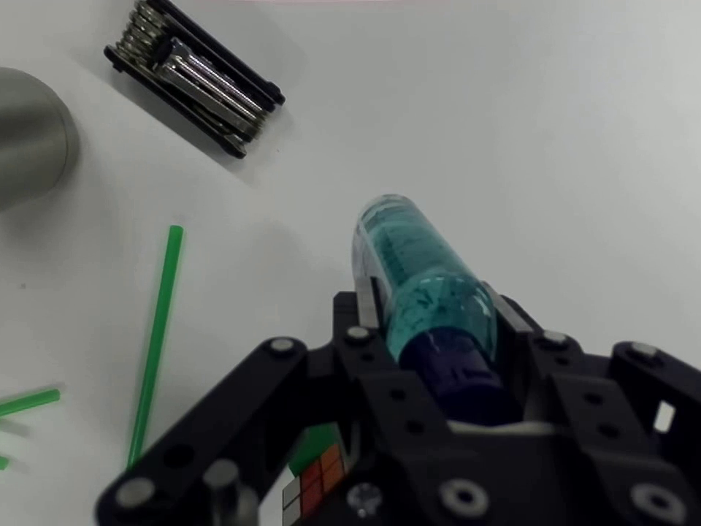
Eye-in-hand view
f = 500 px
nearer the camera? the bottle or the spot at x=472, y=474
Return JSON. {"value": "spot at x=472, y=474"}
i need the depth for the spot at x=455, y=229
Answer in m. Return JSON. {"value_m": 0.330}
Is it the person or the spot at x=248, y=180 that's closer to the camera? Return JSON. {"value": null}
